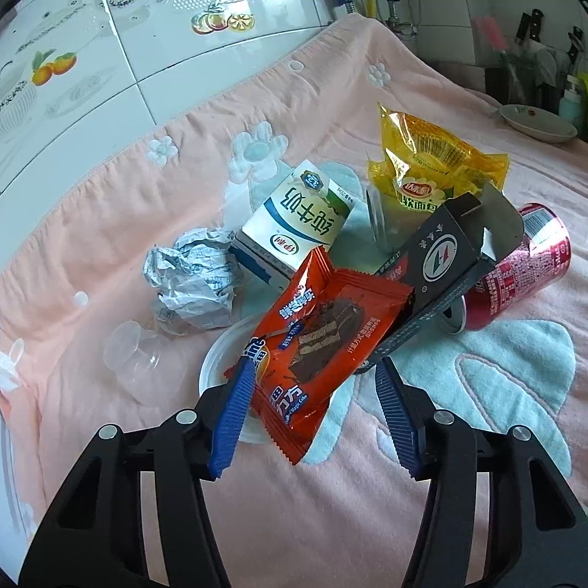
Since the orange wafer wrapper won't move, the dark carton seen at x=470, y=233 must go to the left in the image to meet it.
the location of the dark carton seen at x=470, y=233 relative to the red can seen at x=542, y=258, in camera left/right, up/down, forward/back: 6.9 cm left, 0.6 cm up and 1.7 cm back
